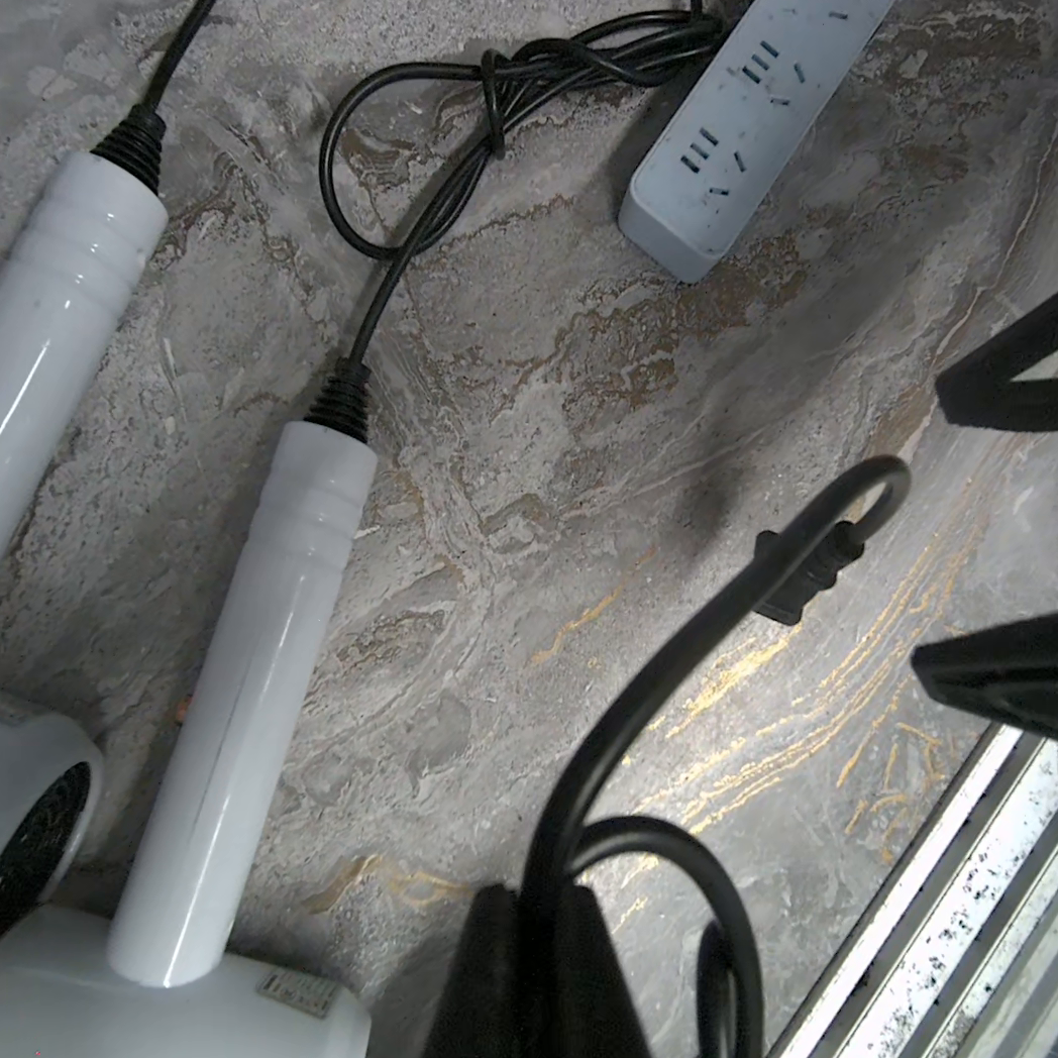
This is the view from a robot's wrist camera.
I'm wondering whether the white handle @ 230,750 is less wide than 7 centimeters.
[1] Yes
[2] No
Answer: 1
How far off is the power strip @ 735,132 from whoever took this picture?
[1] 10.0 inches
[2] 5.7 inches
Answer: 1
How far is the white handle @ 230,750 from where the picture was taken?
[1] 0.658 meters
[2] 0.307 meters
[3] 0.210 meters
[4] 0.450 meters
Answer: 3
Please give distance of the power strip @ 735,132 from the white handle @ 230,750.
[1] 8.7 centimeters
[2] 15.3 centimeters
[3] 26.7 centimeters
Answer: 3
